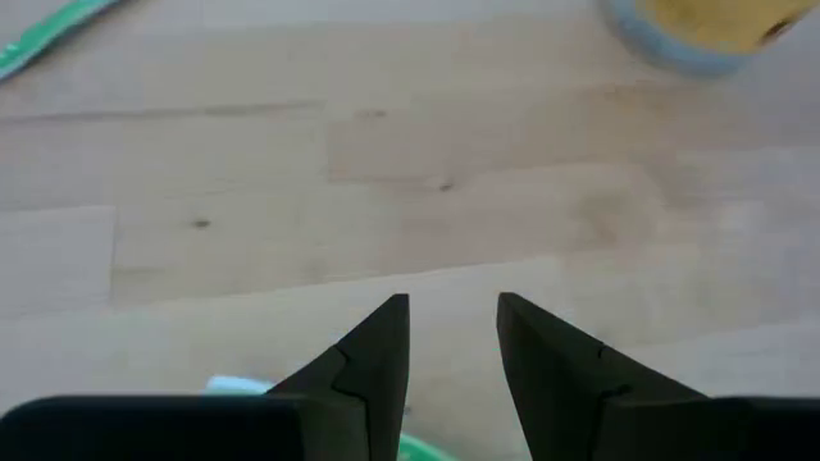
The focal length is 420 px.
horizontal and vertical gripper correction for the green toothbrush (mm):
left by 194, then up by 83
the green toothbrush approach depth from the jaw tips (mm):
133
